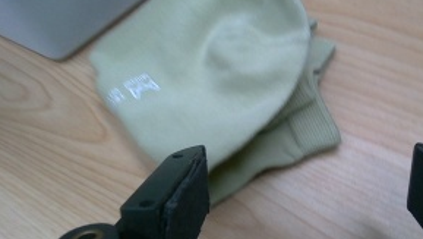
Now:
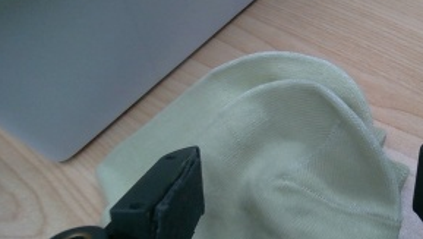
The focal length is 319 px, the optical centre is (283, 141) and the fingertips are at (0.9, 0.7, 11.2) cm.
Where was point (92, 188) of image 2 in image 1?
[87, 77]
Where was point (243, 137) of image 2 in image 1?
[202, 13]
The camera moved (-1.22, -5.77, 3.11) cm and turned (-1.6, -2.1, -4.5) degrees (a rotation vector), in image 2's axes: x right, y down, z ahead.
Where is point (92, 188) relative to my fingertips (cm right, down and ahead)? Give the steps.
In image 1: (87, 77)
Lens distortion: small
Without the rotation = (87, 77) rotated by (1.6, 2.1, 4.5) degrees = (107, 55)
Disparity in y = 55 − 188 = -133 px
Pixels from centre = 55 − 141 = -86 px
Depth = (focal length × move down − pixels from centre × move ahead) / disparity = (319 × (-5.77) − (-86) × 3.11) / (-133) = (-1840.63 − (-267.46)) / (-133) = -1573.17 / (-133) = 11.8 cm
Right of the camera = (x − centre x) × depth / focal length = (92 − 283) × 11.8 / 319 = -7.1 cm
Down from the camera = (y − centre y) × depth / focal length = (188 − 141) × 11.8 / 319 = 1.7 cm
From the fingertips = (right, down, depth) − fingertips = (-7.1, 1.7, 11.8) − (0.9, 0.7, 11.2) = (-8.0, 1.0, 0.6) cm
Is that point where the fingertips would close? no
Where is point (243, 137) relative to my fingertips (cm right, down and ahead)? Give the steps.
In image 1: (202, 13)
Lens distortion: small
Without the rotation = (202, 13) rotated by (1.6, 2.1, 4.5) degrees = (224, -2)
Disparity in y = -2 − 137 = -139 px
Pixels from centre = -2 − 141 = -143 px
Depth = (focal length × move down − pixels from centre × move ahead) / disparity = (319 × (-5.77) − (-143) × 3.11) / (-139) = (-1840.63 − (-444.73)) / (-139) = -1395.9 / (-139) = 10.0 cm
Right of the camera = (x − centre x) × depth / focal length = (243 − 283) × 10.0 / 319 = -1.3 cm
Down from the camera = (y − centre y) × depth / focal length = (137 − 141) × 10.0 / 319 = -0.1 cm
From the fingertips = (right, down, depth) − fingertips = (-1.3, -0.1, 10.0) − (0.9, 0.7, 11.2) = (-2.2, -0.8, -1.2) cm
Is that point where the fingertips would close? maybe
